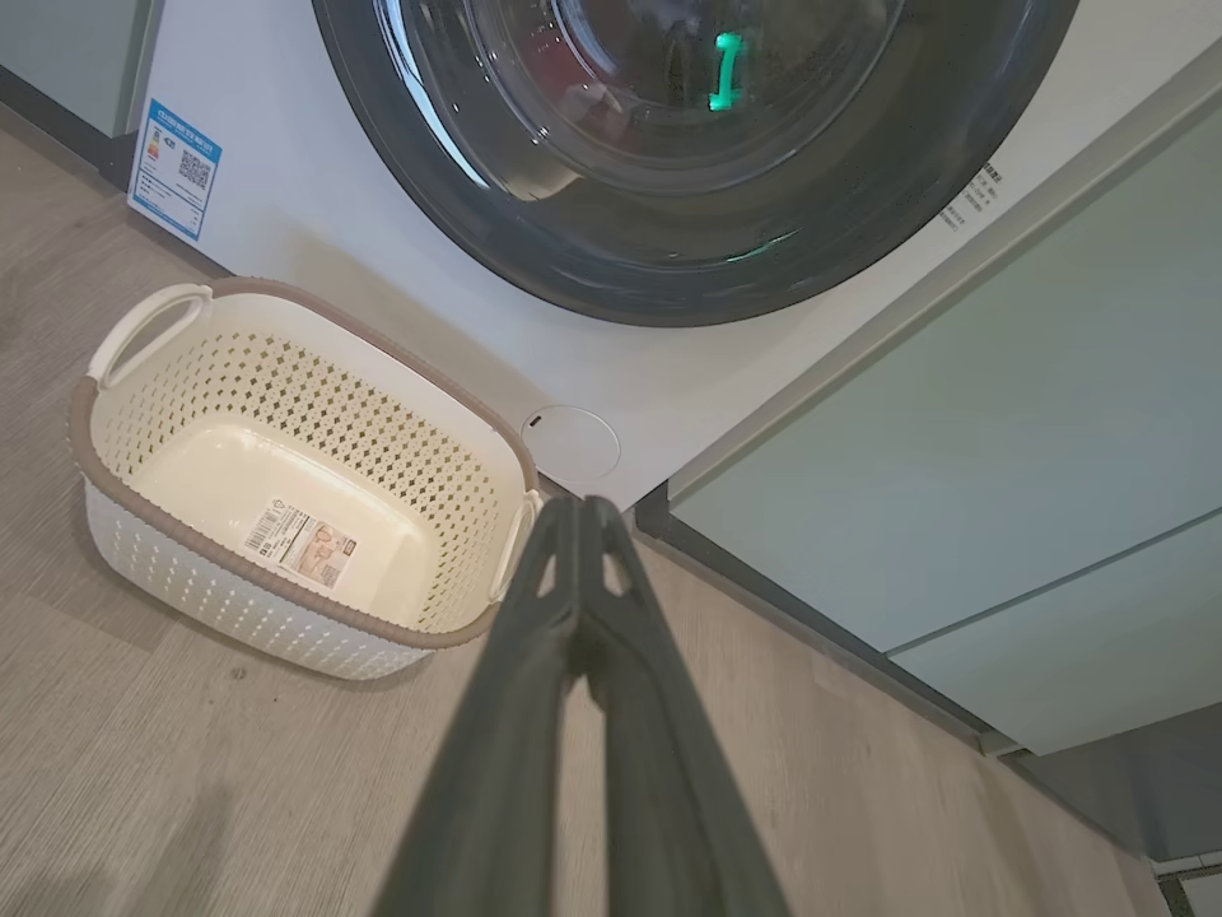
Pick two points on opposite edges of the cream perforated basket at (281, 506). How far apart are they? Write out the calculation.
True span ≈ 25.2 cm
Opposite edges: (211, 627), (380, 336)
Span in the image = √((380 - 211)² + (627 - 336)²) = 337 px
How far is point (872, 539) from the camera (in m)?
0.727
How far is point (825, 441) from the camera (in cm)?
63.9
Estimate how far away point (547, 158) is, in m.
0.488
